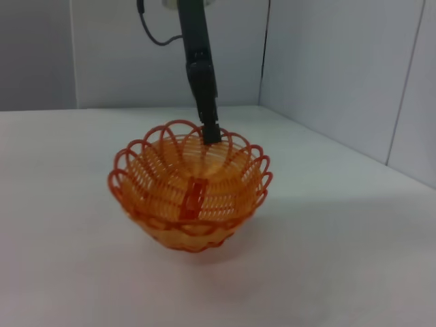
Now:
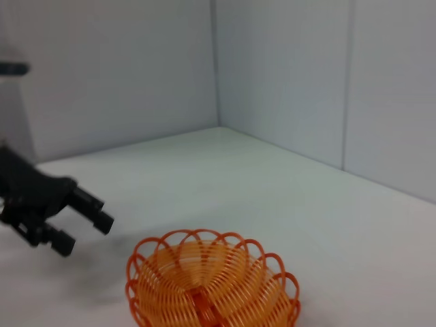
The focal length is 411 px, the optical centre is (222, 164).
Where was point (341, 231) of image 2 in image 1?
[382, 220]
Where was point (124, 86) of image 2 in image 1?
[173, 46]
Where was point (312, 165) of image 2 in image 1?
[352, 156]
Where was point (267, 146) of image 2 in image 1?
[306, 131]
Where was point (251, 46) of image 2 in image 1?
[309, 27]
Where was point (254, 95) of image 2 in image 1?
[302, 77]
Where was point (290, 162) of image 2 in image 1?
[330, 149]
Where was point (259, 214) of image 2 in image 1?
[297, 190]
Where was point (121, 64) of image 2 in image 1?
[174, 23]
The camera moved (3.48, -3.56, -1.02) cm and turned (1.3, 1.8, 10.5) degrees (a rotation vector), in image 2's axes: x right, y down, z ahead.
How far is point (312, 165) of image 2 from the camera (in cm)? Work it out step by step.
Match in image 1: (352, 156)
Lens distortion: small
Without the rotation = (352, 156) rotated by (-1.3, -1.8, -10.5) degrees = (335, 143)
Parallax in x = 335 - 312 = 23 px
Pixels from centre = 335 - 222 = 113 px
Depth = (focal length * move right - pixels from centre * move ahead) / parallax = (411 * 3.48 - 113 * (-1.02)) / 23 = (1430.28 - (-115.26)) / 23 = 1545.54 / 23 = 67.2 cm
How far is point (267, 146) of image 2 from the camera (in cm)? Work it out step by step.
Match in image 1: (306, 131)
Lens distortion: small
Without the rotation = (306, 131) rotated by (-1.3, -1.8, -10.5) degrees = (286, 127)
Parallax in x = 286 - 267 = 19 px
Pixels from centre = 286 - 222 = 64 px
Depth = (focal length * move right - pixels from centre * move ahead) / parallax = (411 * 3.48 - 64 * (-1.02)) / 19 = (1430.28 - (-65.28)) / 19 = 1495.56 / 19 = 78.7 cm
